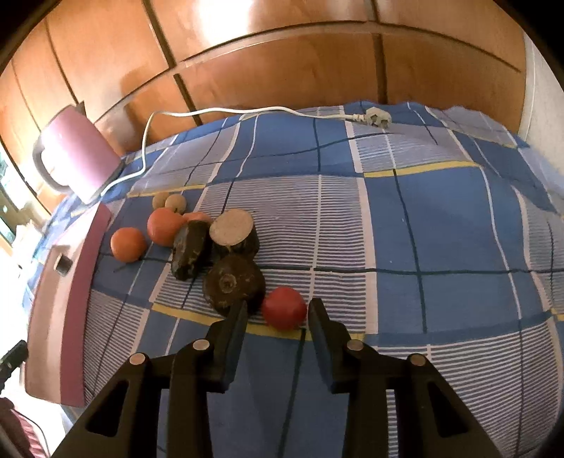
Say the depth of the small round red fruit @ (x=283, y=307).
a: 0.332 m
b: 0.192 m
c: 0.111 m
c
Next, the distance between the round oranges @ (x=128, y=243) and the small round red fruit @ (x=283, y=307).
a: 0.163 m
b: 0.275 m
c: 0.096 m
d: 0.464 m
a
how far apart pixel (x=172, y=76) and pixel (x=239, y=412)
a: 0.914 m
b: 0.524 m
c: 0.301 m
d: 1.595 m
b
Between pixel (x=319, y=241) and pixel (x=239, y=412), what's closest to the camera?
a: pixel (x=319, y=241)
b: pixel (x=239, y=412)
b
Say how far pixel (x=319, y=241) is from pixel (x=139, y=131).
a: 0.318 m
b: 0.542 m
b
